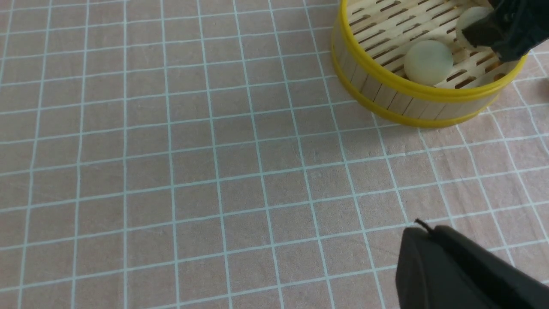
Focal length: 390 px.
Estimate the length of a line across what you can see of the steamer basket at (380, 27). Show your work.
True size ≈ 21.1 cm
Opposite edges: (333, 63), (523, 63)
Apparent size = 523 - 333 = 190 px
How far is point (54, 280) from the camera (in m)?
0.362
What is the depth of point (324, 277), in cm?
38.1
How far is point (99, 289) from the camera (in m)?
0.362
